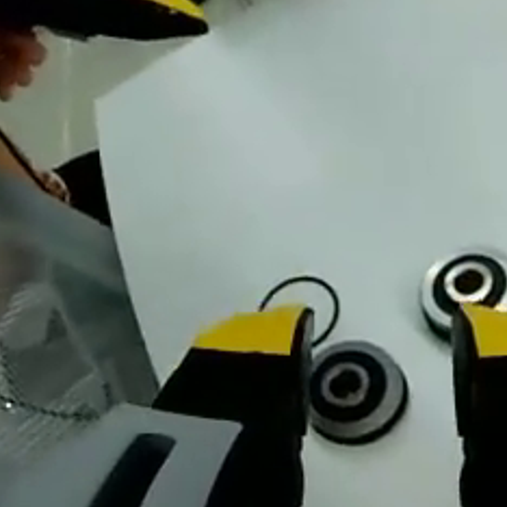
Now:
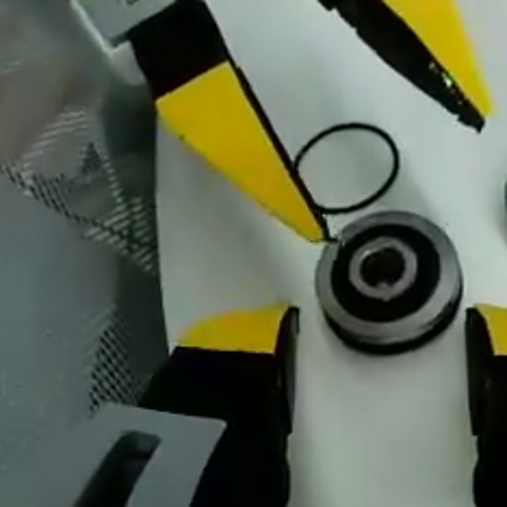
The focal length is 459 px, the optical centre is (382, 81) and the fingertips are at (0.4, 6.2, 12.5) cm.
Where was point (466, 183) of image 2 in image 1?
[390, 308]
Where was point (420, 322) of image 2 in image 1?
[380, 416]
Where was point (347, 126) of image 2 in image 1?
[293, 280]
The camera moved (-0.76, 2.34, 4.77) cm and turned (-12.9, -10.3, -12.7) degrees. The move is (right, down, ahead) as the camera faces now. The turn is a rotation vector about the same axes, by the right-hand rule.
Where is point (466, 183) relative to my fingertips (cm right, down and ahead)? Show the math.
Match in image 1: (390, 308)
Lens distortion: too large to triangulate
Depth ~ 16.0 cm
Right of the camera = (x - centre x) * depth / focal length = (466 - 382) * 16.0 / 459 = 2.9 cm
Down from the camera = (y - centre y) * depth / focal length = (183 - 81) * 16.0 / 459 = 3.6 cm
Offset = (right, down, depth) - fingertips = (2.9, 3.6, 16.0) - (0.4, 6.2, 12.5) = (2.5, -2.6, 3.5) cm
Between the fingers? no
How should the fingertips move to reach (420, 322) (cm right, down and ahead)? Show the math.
Match in image 1: (380, 416)
Lens distortion: too large to triangulate
Depth ~ 10.8 cm
Right of the camera ~ 1.0 cm
Down from the camera ~ 6.3 cm
Offset = (right, down, depth) - fingertips = (1.0, 6.3, 10.8) - (0.4, 6.2, 12.5) = (0.6, 0.1, -1.7) cm
Between the fingers? yes
